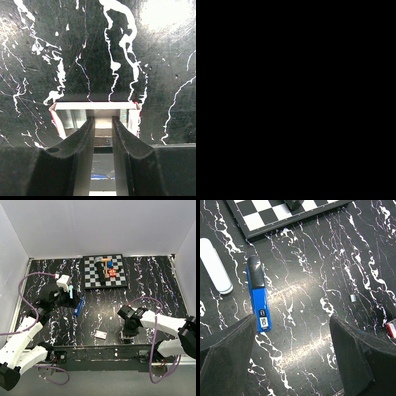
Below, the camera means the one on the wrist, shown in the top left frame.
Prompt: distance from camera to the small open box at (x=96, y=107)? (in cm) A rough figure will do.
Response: 13

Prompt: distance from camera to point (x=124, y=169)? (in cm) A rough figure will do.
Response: 7

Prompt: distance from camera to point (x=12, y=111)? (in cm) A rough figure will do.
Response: 15

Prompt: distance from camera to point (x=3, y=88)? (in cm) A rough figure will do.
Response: 13

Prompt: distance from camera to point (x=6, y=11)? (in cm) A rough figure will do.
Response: 9

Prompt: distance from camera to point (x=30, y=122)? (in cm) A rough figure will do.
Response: 16

